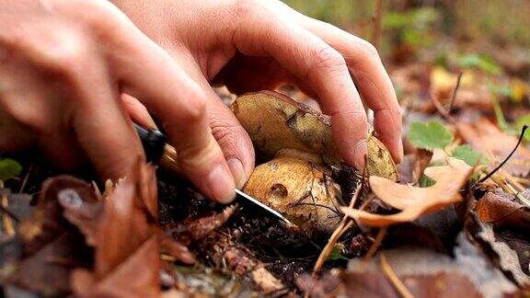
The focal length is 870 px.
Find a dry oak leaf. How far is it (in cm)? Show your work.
Position in the image: (416, 195)
Opposite edges: (350, 216), (472, 173)
Size in the image = √((472 - 350)² + (216 - 173)²) = 129 px
True size ≈ 5.6 cm
Distance = focal length · true size / size in the image = 870 · 5.6 / 129 = 37.8 cm
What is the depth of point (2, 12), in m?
0.378
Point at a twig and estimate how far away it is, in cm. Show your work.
Position in the image: (340, 225)
Opposite edges: (315, 273), (366, 156)
Size in the image = √((366 - 315)² + (273 - 156)²) = 128 px
True size ≈ 5.8 cm
Distance = focal length · true size / size in the image = 870 · 5.8 / 128 = 39.4 cm
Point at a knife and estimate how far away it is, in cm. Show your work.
Position in the image: (171, 162)
Opposite edges: (132, 123), (291, 224)
Size in the image = √((291 - 132)² + (224 - 123)²) = 188 px
True size ≈ 8.9 cm
Distance = focal length · true size / size in the image = 870 · 8.9 / 188 = 41.2 cm
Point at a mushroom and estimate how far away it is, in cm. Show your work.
Position in the image: (299, 159)
Opposite edges: (242, 95), (341, 216)
Size in the image = √((341 - 242)² + (216 - 95)²) = 156 px
True size ≈ 8.0 cm
Distance = focal length · true size / size in the image = 870 · 8.0 / 156 = 44.6 cm
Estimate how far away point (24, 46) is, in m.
0.369
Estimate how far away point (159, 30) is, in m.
0.496
